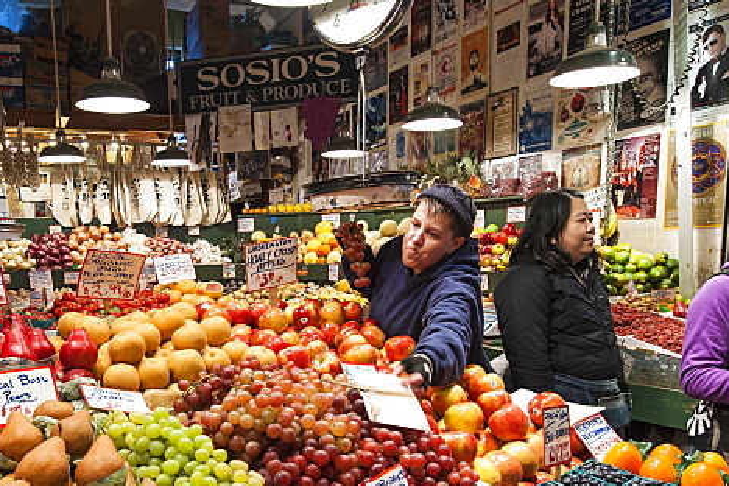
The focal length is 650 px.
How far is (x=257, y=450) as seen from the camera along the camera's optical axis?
170 cm

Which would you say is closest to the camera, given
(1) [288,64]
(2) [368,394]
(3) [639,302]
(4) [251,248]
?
(2) [368,394]

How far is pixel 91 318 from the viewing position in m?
2.67

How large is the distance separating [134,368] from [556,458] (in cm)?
159

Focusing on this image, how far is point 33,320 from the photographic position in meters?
3.64

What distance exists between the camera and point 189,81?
396 cm

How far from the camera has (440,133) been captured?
8.17m

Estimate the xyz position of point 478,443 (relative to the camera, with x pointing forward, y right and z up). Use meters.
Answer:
(2.37, 0.40, -0.74)

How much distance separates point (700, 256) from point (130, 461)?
4770 mm

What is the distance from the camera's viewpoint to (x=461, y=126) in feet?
25.5

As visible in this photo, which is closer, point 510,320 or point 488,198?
point 510,320

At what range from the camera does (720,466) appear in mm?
2528

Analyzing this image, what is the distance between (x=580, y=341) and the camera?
3.45 metres

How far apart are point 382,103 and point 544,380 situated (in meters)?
6.54

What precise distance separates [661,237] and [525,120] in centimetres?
189

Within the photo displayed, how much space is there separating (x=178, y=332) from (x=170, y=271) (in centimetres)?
103

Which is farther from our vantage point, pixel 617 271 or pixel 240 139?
pixel 617 271

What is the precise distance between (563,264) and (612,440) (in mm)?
1032

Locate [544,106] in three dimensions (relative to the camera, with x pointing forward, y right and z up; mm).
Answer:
(6706, 1617, 1223)

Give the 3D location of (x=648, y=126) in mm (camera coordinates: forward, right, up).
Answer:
(5686, 2158, 850)

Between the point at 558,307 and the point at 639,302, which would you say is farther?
the point at 639,302

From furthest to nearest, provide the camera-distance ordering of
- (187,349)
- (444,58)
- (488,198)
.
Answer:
(444,58) → (488,198) → (187,349)

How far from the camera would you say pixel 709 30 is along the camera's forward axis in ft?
17.3
